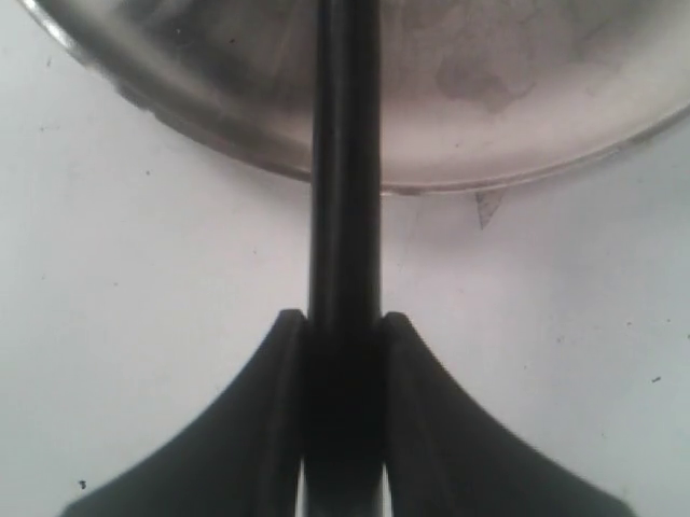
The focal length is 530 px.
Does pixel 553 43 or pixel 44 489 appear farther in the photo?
pixel 44 489

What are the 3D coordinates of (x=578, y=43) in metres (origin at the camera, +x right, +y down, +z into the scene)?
(0.064, -0.053, 0.147)

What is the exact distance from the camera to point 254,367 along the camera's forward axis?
0.299 feet

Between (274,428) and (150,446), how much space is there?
0.421ft

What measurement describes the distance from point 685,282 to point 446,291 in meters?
0.078

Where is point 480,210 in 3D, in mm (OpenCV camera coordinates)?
(44, -8, 170)

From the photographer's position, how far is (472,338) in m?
0.177

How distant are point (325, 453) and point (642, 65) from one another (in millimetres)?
130

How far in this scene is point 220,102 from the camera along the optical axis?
15.1 centimetres

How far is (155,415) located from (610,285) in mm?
156

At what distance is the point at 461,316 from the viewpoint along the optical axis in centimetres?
17.6

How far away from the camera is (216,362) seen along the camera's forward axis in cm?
17.7

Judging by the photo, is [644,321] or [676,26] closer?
[676,26]

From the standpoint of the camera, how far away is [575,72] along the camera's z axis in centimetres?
14.8

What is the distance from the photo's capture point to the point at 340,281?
0.353 ft

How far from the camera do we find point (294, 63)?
0.494 ft

